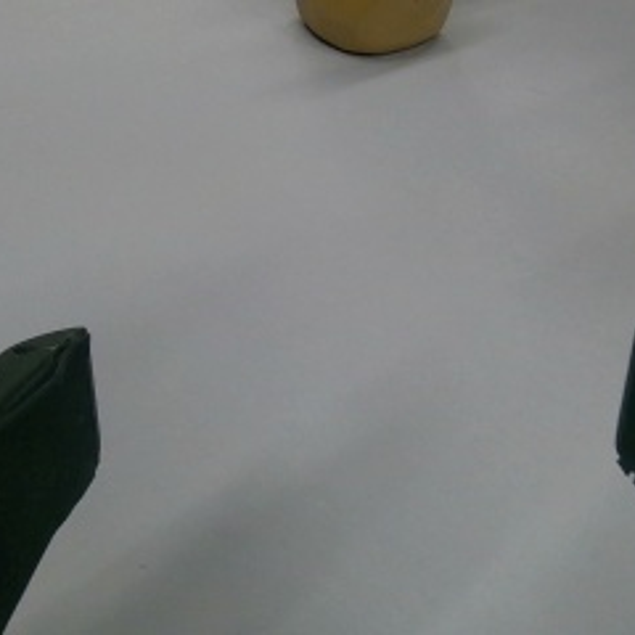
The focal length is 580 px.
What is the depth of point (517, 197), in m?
0.228
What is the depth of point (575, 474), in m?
0.149
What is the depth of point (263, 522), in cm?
13.4
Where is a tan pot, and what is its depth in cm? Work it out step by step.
Location: (369, 27)
Endpoints: (310, 26), (440, 26)
Size in pixels = 440 - 310 = 130 px
Physical size ≈ 6.8 cm
Distance = focal length × physical size / size in pixels = 580 × 6.8 / 130 = 30.3 cm
